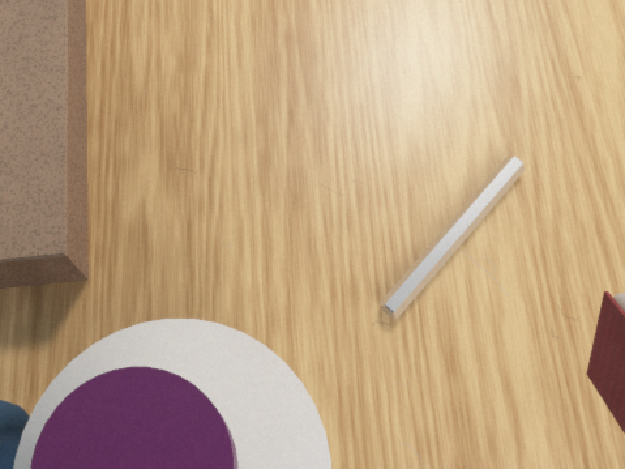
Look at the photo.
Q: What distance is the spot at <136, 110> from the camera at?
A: The spot at <136, 110> sits about 0.282 m away.
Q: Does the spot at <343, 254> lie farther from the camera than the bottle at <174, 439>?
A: Yep
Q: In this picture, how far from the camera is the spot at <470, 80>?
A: It's 0.294 m away.
